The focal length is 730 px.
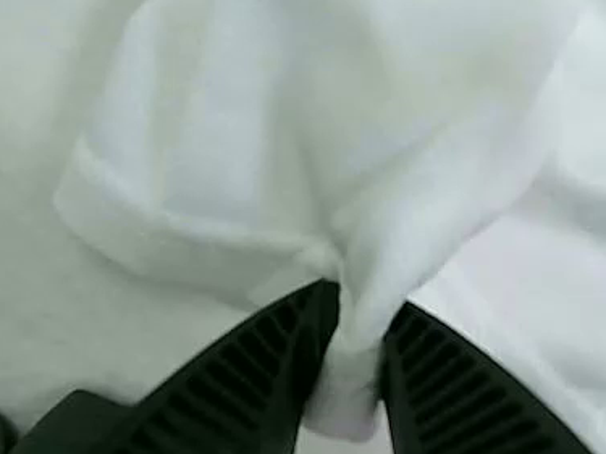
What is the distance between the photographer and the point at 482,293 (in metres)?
0.165

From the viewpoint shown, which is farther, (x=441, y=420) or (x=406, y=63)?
(x=406, y=63)

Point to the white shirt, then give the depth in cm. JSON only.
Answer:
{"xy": [403, 102], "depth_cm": 14.0}

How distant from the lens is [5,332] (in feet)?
0.594

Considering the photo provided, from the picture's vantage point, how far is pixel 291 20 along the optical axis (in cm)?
14.0

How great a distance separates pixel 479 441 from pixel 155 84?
95mm

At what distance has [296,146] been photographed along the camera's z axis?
150 millimetres

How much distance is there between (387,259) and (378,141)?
0.024m

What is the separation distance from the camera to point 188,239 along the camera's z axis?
0.160 metres

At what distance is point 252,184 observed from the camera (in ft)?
0.505

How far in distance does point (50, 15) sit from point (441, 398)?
0.104m

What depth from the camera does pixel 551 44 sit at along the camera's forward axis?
13.8cm

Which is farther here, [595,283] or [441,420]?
[595,283]

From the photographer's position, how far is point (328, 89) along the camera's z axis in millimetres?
144

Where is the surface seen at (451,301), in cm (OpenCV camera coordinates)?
(3.4, 1.7, 16.4)

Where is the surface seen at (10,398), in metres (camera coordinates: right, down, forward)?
(-0.070, 0.041, 0.189)

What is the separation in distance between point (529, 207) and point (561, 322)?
0.030 metres

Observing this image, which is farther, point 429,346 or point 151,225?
point 151,225
